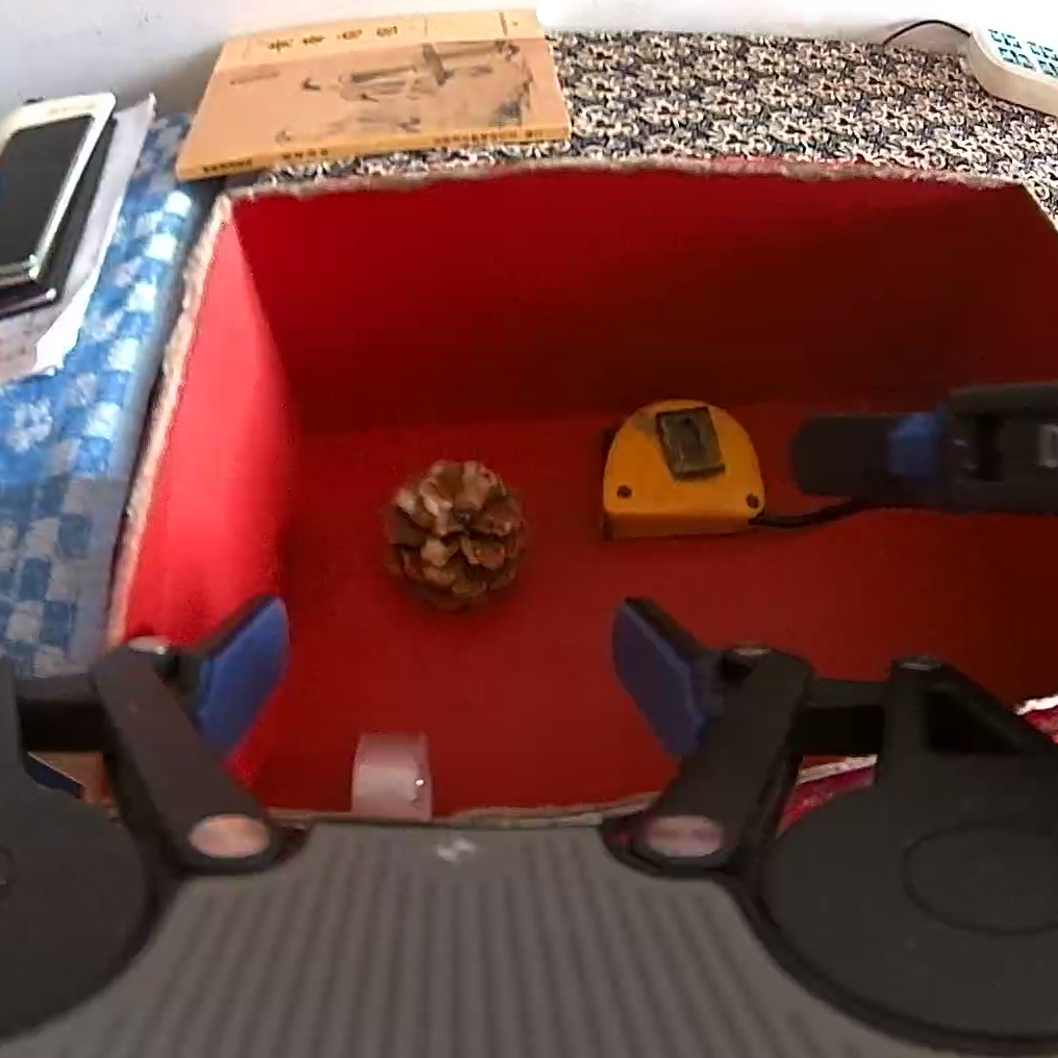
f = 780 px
Q: If the image were mistakenly rotated a full 360 degrees, which side of centre would the red box located at (250,396) land on, left or right?
A: left
Q: Would pulling the red box located at (250,396) to the right bring it closer to the centre of the photo?
A: yes
